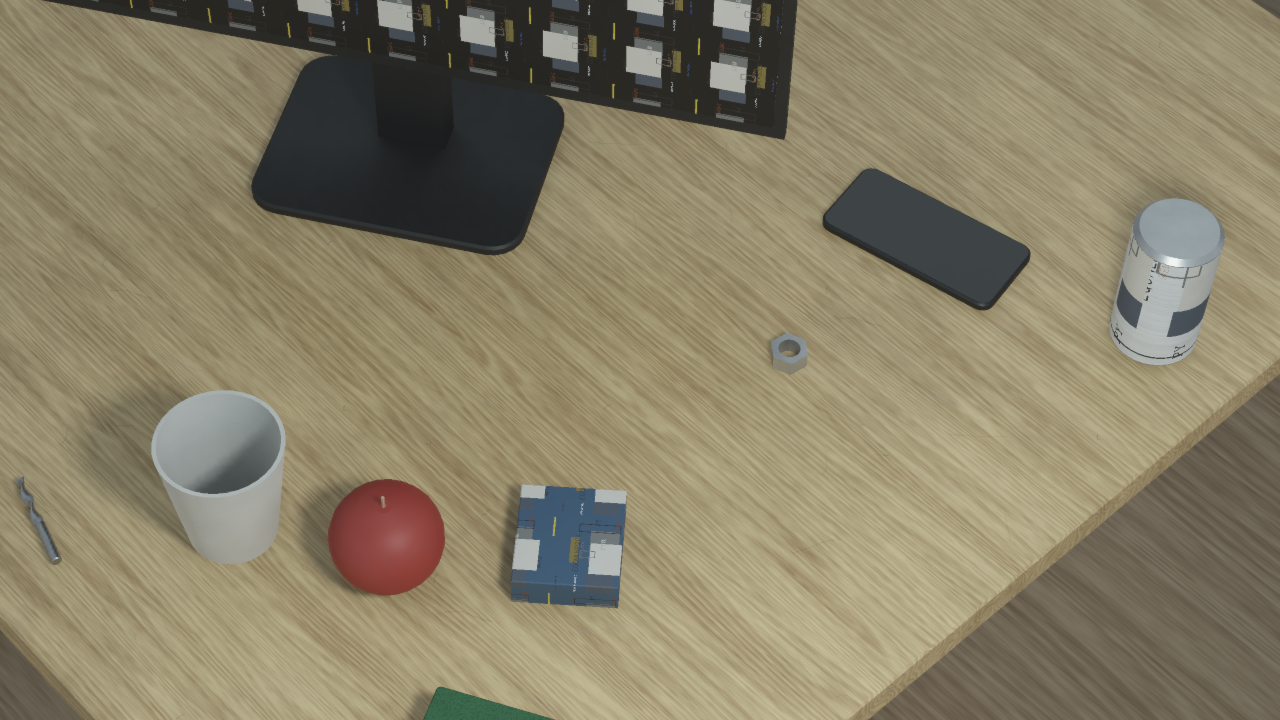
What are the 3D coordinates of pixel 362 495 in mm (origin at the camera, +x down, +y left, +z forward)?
(93, 190, 1862)

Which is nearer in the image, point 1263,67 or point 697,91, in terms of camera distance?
point 697,91

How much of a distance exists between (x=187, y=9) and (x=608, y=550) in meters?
0.546

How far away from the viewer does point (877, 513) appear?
194.6 cm

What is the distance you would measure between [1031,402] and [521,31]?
46.6 centimetres

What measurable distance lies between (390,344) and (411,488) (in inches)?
7.58

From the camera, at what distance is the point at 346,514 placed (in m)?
1.856

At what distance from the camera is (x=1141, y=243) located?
195.0 cm

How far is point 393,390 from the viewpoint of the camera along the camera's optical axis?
6.587 ft

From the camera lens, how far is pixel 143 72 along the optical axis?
2204 mm

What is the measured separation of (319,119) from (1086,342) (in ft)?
2.061

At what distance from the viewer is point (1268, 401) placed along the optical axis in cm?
305.2

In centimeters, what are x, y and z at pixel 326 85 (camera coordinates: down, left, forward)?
(-22.1, 25.2, 218.5)

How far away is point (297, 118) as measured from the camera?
216.2cm

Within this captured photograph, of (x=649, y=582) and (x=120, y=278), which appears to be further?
(x=120, y=278)

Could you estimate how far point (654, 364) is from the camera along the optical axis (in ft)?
6.649

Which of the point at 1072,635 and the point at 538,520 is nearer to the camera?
the point at 538,520
